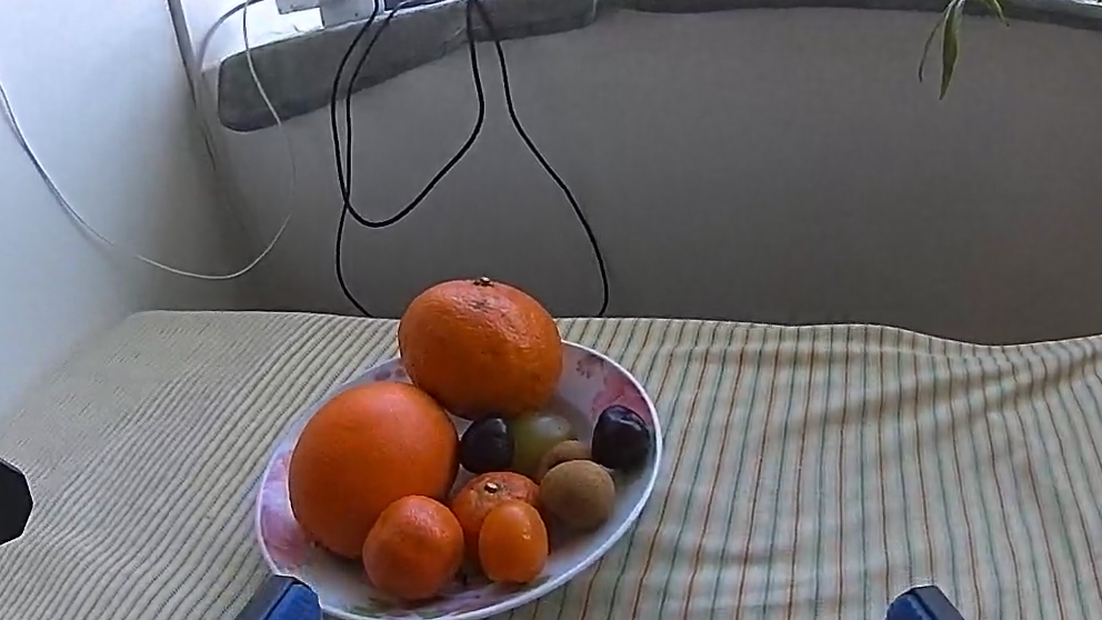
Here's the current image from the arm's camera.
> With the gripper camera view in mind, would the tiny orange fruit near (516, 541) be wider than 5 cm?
No.
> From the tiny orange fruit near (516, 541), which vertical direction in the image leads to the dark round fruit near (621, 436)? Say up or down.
Up.
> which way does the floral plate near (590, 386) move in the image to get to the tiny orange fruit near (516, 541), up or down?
Down.
